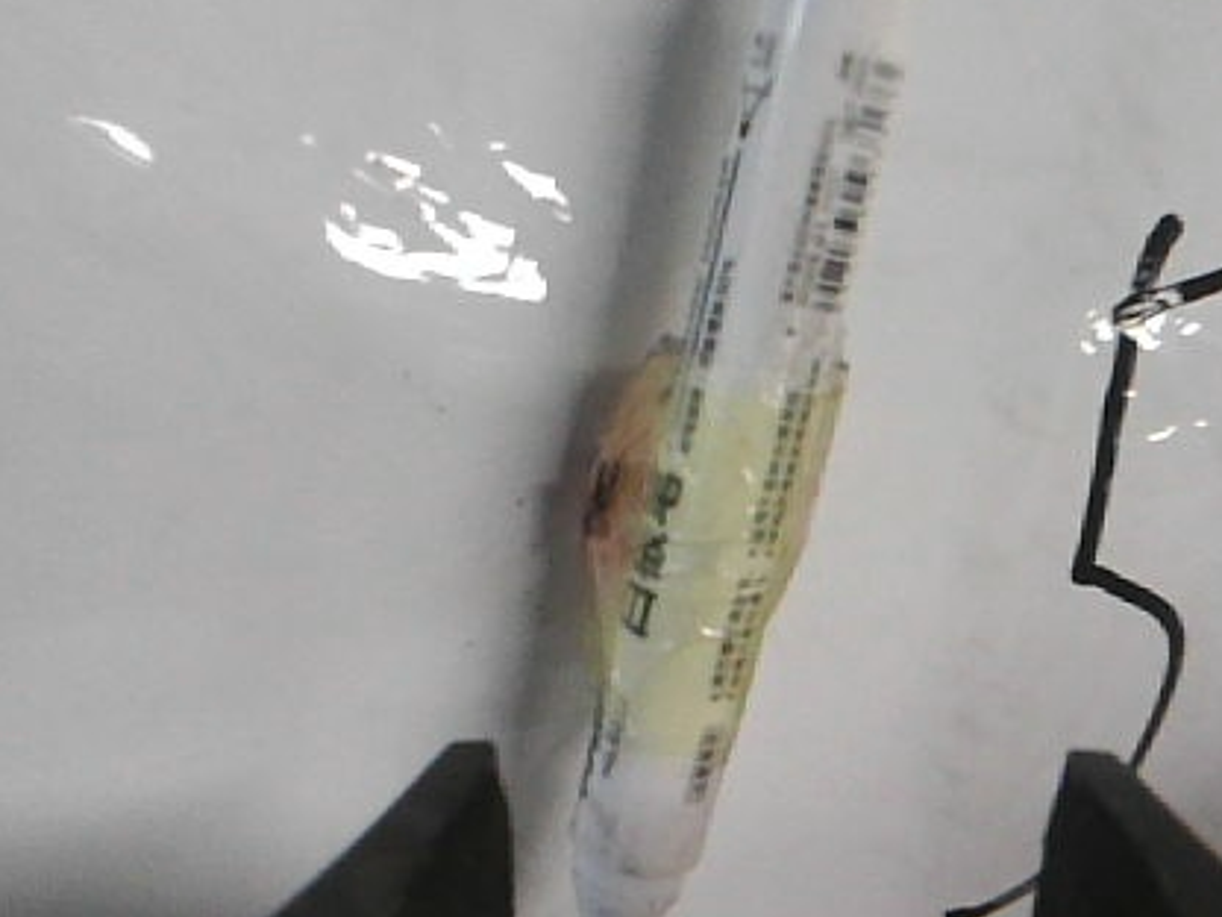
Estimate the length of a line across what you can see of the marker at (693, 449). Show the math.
Real size: about 2.3 cm
Edge pixels: (616, 424), (814, 489)
Size in the image = sqrt((814 - 616)^2 + (489 - 424)^2) = 208 px
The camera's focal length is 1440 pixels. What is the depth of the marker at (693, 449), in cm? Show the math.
Distance from the camera = focal length * real size / size in the image = 1440 * 2.3 / 208 = 15.9 cm
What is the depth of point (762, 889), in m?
0.202
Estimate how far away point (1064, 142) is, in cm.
18.5
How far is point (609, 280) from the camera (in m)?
0.160
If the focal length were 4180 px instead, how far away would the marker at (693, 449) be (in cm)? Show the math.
Distance from the camera = focal length * real size / size in the image = 4180 * 2.3 / 208 = 46.2 cm
